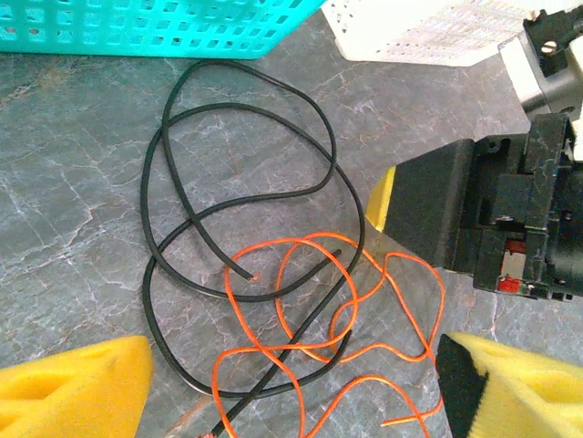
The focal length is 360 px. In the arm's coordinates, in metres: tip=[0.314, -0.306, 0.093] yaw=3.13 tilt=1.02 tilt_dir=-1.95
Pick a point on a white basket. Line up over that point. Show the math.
White basket: pixel (442, 32)
Going straight down, the gripper lands at: (203, 372)
Error right in the image: about 0.140 m
Error up in the image: about 0.236 m
Image right, in the arm's axes = (cos(yaw), sin(yaw)) = (cos(3.13), sin(3.13)) = (-1.000, 0.012)
Image up, in the arm's axes = (-sin(yaw), cos(yaw)) = (-0.012, -1.000)
Move = error right * image right + error up * image up = 0.140 * (-1.000, 0.012) + 0.236 * (-0.012, -1.000) = (-0.143, -0.234) m
New position = tip + move = (0.314, -0.306) + (-0.143, -0.234) = (0.171, -0.540) m
Length of the move = sqrt((-0.143)^2 + (-0.234)^2) = 0.274 m
Already lined up (within 0.02 m)? 0.274 >= 0.02, so no
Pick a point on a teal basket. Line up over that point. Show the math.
Teal basket: pixel (240, 29)
Going straight down, the gripper lands at: (203, 372)
Error right in the image: about -0.008 m, after correcting for the viewing angle (in raw pixels, the point is right of the landing spot)
Error up in the image: about 0.174 m
Image right, in the arm's axes = (cos(yaw), sin(yaw)) = (cos(3.13), sin(3.13)) = (-1.000, 0.012)
Image up, in the arm's axes = (-sin(yaw), cos(yaw)) = (-0.012, -1.000)
Move = error right * image right + error up * image up = -0.008 * (-1.000, 0.012) + 0.174 * (-0.012, -1.000) = (0.006, -0.174) m
New position = tip + move = (0.314, -0.306) + (0.006, -0.174) = (0.320, -0.480) m
Length of the move = sqrt(0.006^2 + (-0.174)^2) = 0.174 m
Already lined up (within 0.02 m)? 0.174 >= 0.02, so no
